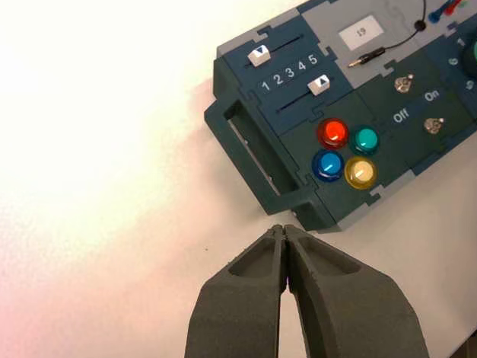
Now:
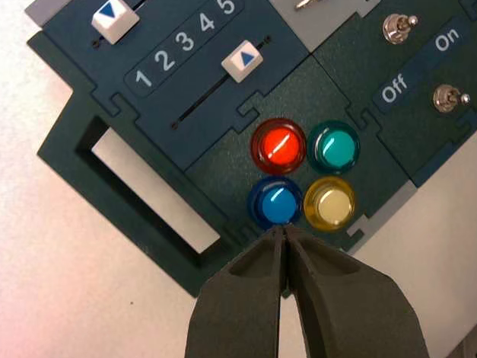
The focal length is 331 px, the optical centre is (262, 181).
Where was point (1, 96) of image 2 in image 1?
[161, 100]
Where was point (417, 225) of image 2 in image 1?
[419, 234]
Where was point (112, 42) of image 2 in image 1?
[255, 66]
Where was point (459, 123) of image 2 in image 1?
[441, 141]
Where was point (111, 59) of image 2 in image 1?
[252, 74]
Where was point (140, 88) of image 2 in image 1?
[263, 90]
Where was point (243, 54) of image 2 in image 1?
[321, 79]
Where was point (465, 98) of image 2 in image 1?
[441, 121]
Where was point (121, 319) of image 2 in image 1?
[196, 260]
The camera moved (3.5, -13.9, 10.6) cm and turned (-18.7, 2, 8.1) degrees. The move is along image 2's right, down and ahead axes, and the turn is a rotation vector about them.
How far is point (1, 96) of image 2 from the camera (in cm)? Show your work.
Same point in image 1: (161, 100)
Lens distortion: small
With the camera's turn undone = (161, 100) rotated by (18.7, -2, -8.1) degrees = (112, -11)
Shift in x = 112 - 1 = 111 px
Pixels from centre = 112 - 262 = -150 px
Depth = (focal length * move right - pixels from centre * move ahead) / shift = (331 * 3.5 - (-150) * 10.6) / 111 = (1158.5 - (-1590)) / 111 = 2748.5 / 111 = 24.8 cm
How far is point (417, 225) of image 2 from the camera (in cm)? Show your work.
Same point in image 1: (419, 234)
Lens distortion: small
With the camera's turn undone = (419, 234) rotated by (18.7, -2, -8.1) degrees = (405, 103)
Shift in y = 103 - 225 = -122 px
Pixels from centre = 103 - 181 = -78 px
Depth = (focal length * move down - pixels from centre * move ahead) / shift = (331 * (-13.9) - (-78) * 10.6) / (-122) = (-4600.9 - (-826.8)) / (-122) = -3774.1 / (-122) = 30.9 cm
